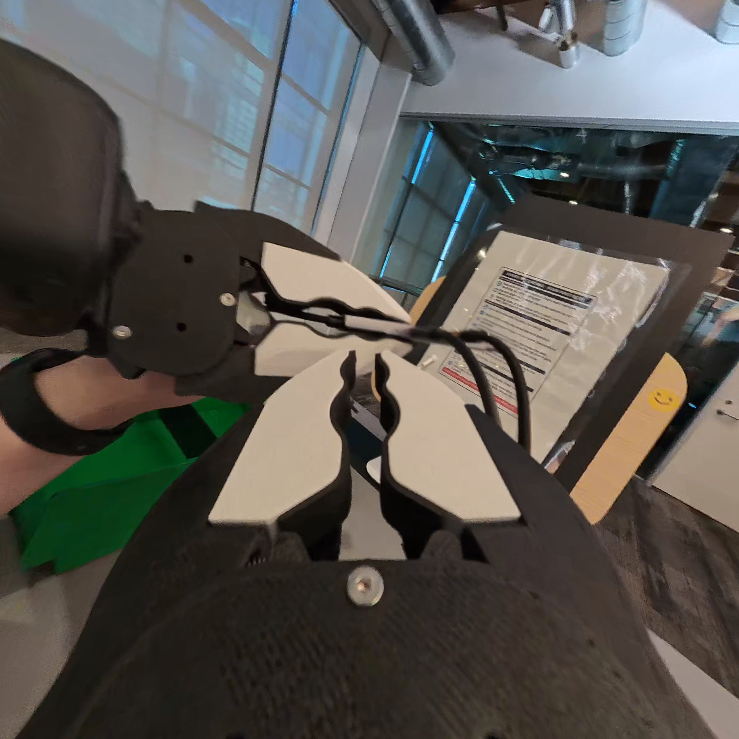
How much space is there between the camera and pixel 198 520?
0.064 metres

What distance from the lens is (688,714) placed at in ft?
0.135

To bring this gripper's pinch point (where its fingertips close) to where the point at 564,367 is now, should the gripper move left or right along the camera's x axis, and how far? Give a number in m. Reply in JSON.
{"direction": "right", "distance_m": 0.241}

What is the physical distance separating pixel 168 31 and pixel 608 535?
4.249 m

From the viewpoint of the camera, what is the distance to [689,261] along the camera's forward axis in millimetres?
391

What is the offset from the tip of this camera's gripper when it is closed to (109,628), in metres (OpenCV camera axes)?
(-0.040, 0.047, -0.097)

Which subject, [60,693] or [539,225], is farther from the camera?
[539,225]

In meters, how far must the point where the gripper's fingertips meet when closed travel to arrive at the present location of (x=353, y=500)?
0.362

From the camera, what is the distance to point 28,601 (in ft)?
0.772

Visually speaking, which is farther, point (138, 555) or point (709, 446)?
point (709, 446)

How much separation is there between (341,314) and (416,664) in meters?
0.153

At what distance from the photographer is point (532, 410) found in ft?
1.266

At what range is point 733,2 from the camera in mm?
1569

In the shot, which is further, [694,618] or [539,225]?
[694,618]

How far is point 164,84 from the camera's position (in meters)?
2.072

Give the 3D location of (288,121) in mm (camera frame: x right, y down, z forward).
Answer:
(-716, -2181, 2726)

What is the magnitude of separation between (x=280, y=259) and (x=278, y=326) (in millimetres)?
34

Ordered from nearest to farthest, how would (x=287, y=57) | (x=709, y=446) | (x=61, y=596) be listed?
(x=61, y=596) → (x=287, y=57) → (x=709, y=446)

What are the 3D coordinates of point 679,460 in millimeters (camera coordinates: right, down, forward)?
(2924, 854, 2921)

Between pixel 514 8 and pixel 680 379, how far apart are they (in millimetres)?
3579

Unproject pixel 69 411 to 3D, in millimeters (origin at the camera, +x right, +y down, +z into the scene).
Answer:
(-161, 23, 167)

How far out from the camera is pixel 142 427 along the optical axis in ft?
1.404

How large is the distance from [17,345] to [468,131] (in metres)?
4.283

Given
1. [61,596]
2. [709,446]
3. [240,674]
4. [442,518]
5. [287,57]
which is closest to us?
[240,674]

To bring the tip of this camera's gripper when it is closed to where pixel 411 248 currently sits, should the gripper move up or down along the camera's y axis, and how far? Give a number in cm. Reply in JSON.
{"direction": "up", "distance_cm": 188.0}

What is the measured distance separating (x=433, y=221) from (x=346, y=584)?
217.29 inches

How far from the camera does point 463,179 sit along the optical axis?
4970mm
